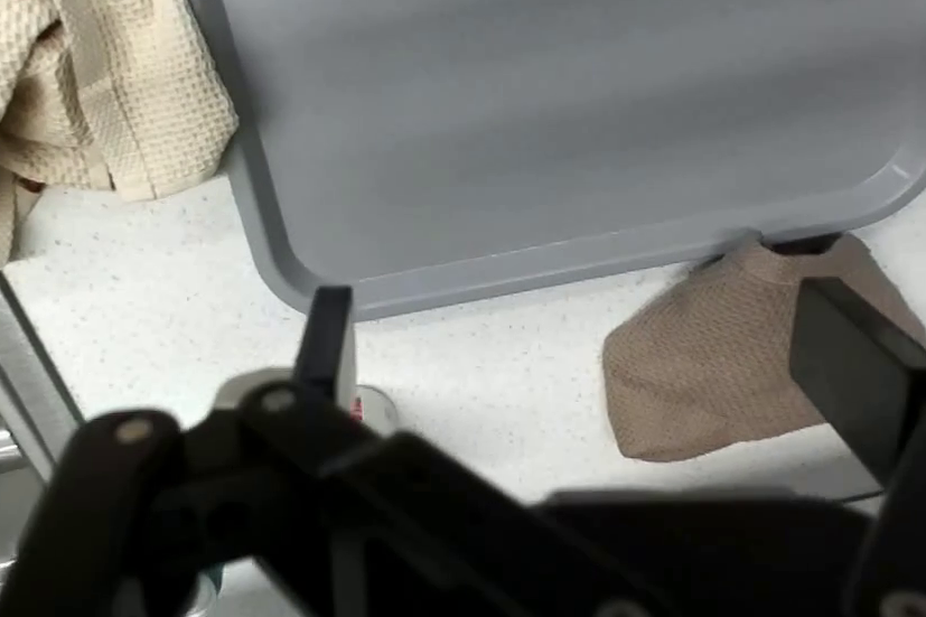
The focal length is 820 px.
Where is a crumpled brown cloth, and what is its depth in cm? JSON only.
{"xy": [703, 367], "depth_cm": 50.5}
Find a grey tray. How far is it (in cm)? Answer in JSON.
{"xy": [594, 54], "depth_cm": 44.6}
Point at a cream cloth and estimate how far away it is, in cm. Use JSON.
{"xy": [33, 76], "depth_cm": 37.0}
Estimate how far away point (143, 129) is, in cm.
40.7
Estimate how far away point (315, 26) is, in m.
0.42
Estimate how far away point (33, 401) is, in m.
0.52
